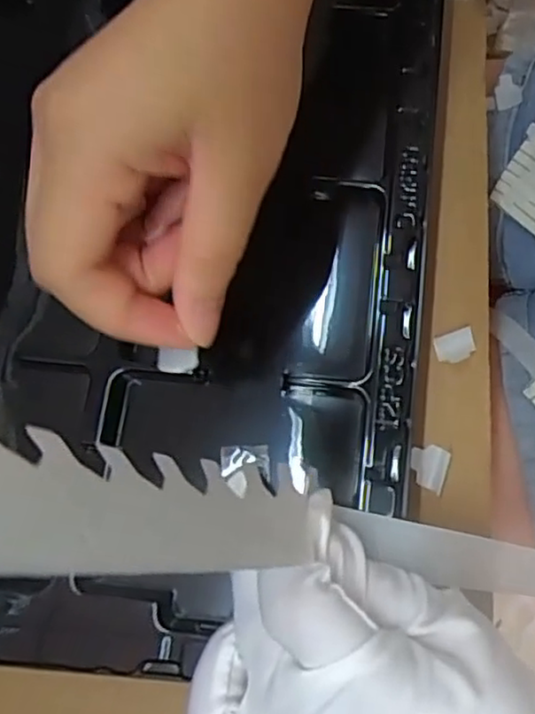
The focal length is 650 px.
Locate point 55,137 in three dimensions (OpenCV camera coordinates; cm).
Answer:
(-5.5, -6.0, 18.2)

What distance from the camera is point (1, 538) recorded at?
10.37 inches

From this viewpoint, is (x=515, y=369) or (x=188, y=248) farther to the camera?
(x=515, y=369)

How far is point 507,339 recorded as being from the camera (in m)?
0.44

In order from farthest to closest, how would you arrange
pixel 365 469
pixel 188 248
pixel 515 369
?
pixel 515 369, pixel 365 469, pixel 188 248

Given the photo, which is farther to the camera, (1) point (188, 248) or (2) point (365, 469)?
(2) point (365, 469)

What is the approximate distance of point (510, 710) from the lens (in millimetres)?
200

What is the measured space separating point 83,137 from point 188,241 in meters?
0.04

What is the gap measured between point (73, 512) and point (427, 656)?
14.0cm

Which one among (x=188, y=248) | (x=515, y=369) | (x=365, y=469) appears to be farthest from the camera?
(x=515, y=369)

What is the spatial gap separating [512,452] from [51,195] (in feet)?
1.06

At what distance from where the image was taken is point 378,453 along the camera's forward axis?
245 mm

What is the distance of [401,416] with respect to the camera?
0.25m

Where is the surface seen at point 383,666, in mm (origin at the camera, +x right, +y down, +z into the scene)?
(35, 89, 195)

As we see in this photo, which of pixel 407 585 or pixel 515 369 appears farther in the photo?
pixel 515 369

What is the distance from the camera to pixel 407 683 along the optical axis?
7.69 inches

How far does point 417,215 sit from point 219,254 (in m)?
0.10

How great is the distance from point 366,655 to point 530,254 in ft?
1.17

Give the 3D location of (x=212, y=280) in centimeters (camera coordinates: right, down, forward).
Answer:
(-1.6, -2.5, 20.8)

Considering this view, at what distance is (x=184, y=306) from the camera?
21.0cm

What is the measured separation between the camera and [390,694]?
0.638ft

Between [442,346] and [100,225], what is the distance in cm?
16.6

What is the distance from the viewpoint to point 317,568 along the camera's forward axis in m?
0.20
